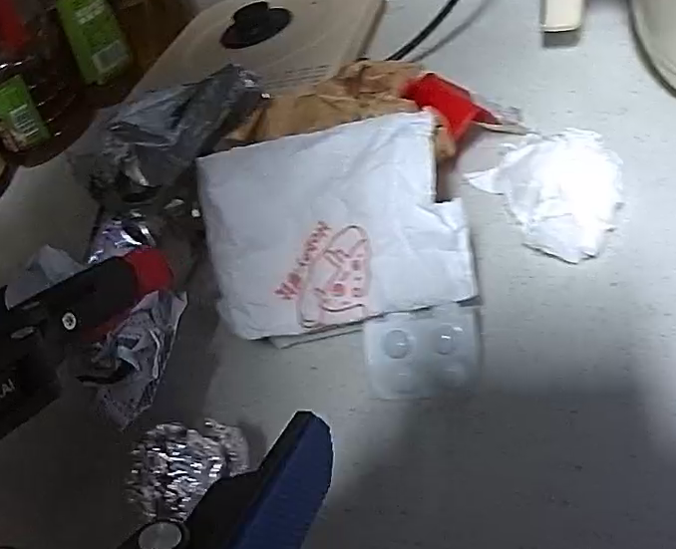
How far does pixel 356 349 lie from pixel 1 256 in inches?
11.49

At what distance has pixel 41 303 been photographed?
179 mm

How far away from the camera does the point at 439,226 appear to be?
0.219 metres

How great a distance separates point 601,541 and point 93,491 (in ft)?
0.668

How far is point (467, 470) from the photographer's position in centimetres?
20.0

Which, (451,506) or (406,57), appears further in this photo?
(406,57)

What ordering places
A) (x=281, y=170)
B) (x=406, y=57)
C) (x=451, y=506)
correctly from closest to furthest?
(x=451, y=506)
(x=281, y=170)
(x=406, y=57)

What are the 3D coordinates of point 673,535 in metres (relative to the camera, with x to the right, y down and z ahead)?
(0.100, 0.085, 0.160)

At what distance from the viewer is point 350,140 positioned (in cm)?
23.5

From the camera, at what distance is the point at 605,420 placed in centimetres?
19.4

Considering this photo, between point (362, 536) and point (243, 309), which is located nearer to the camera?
point (362, 536)

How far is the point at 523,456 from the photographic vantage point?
19.7cm

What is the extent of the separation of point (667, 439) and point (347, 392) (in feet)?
0.396

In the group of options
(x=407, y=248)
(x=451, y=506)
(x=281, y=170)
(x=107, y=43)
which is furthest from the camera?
(x=107, y=43)

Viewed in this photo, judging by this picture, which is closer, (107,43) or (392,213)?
(392,213)

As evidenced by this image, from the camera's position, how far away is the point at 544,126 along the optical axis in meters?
0.311

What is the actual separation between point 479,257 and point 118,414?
0.165 m

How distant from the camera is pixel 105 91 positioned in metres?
0.485

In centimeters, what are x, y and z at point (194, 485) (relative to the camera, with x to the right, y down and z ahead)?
(-5.0, 6.7, 19.0)

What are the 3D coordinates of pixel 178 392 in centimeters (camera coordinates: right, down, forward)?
(-7.3, 5.1, 26.4)

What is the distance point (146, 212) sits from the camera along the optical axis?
0.824ft

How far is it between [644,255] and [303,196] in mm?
144

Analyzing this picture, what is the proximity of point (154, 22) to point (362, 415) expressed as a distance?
0.398 metres
